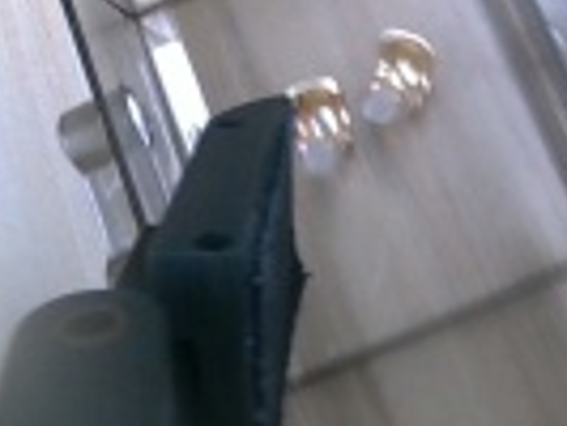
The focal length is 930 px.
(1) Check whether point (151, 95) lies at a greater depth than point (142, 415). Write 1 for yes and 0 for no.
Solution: 1
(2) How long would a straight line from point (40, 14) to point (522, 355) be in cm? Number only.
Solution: 10.6
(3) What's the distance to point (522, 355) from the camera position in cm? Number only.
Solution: 14.8
